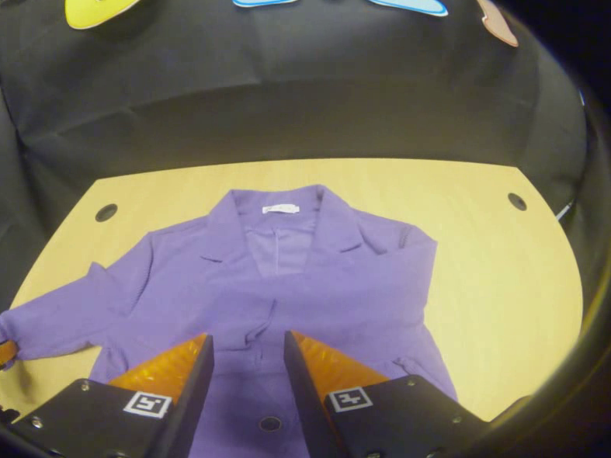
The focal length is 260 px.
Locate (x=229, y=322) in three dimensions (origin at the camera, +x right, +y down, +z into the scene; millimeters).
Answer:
(-77, 116, 243)

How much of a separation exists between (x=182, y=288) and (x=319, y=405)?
0.863 feet

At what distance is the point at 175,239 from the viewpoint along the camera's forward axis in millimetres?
338

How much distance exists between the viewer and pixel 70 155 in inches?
16.46

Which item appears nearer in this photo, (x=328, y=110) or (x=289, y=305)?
(x=289, y=305)

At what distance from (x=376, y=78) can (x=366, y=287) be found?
1.259 feet

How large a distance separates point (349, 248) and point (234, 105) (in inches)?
13.51

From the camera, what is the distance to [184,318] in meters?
0.242

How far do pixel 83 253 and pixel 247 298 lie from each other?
32.7 cm

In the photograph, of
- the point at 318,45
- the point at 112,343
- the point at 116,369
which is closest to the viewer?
the point at 116,369

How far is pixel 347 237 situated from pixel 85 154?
2.159 ft

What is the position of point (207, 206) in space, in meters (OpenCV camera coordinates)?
(-0.167, -0.044, 0.403)

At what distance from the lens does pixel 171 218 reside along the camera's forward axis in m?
0.382

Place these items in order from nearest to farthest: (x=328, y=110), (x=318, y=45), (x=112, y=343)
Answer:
1. (x=112, y=343)
2. (x=318, y=45)
3. (x=328, y=110)

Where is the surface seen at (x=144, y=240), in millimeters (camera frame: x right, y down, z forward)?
(-245, 22, 327)

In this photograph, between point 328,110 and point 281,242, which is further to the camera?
point 328,110

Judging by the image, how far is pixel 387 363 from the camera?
0.682ft

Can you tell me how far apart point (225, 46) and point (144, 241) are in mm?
393

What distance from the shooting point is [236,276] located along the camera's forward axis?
29.2 centimetres

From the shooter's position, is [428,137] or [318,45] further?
[428,137]

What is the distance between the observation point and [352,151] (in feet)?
1.625

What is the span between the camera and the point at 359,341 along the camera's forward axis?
0.222m

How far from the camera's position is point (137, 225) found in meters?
0.367
